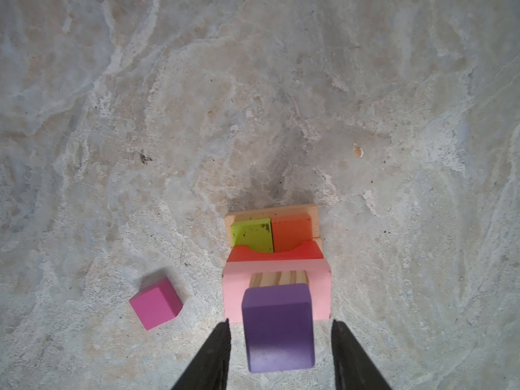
distance from fingertips to the purple cube (cm)?
=> Close to 0.2 centimeters.
